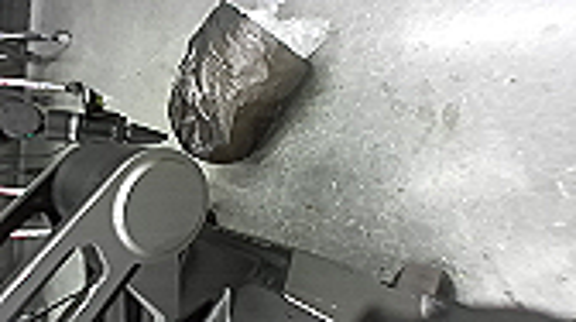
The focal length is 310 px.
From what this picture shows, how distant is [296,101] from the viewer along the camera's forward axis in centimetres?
71.1

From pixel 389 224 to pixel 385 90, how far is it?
0.827 feet

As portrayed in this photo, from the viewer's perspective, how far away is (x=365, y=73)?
24.22 inches

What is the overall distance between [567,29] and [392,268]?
1.481 feet

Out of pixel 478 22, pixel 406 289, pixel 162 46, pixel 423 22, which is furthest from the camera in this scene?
pixel 162 46

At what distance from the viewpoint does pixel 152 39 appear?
3.653ft

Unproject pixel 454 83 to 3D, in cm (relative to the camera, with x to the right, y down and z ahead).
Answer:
(28.0, -12.9, 52.0)

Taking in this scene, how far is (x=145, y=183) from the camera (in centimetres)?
29.0

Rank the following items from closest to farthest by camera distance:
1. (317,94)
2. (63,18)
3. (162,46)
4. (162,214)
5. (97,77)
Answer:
(162,214) → (317,94) → (162,46) → (97,77) → (63,18)

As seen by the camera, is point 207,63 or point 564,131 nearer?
point 564,131

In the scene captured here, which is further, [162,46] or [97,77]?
[97,77]

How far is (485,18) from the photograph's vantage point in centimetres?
49.7

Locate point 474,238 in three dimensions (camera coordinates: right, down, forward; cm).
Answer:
(29.6, 12.3, 49.0)

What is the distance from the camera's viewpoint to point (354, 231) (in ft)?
2.01

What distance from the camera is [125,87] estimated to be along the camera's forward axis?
1.22 metres

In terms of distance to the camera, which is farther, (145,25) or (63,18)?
(63,18)

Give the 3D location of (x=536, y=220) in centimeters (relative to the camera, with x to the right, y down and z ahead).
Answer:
(35.7, 8.7, 44.4)

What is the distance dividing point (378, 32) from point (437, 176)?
29.8 centimetres

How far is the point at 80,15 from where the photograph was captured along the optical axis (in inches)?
60.99

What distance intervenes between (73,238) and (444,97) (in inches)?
21.63

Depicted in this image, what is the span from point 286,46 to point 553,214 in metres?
0.48

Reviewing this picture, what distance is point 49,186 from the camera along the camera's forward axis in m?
0.36

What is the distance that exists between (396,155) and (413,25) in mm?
240
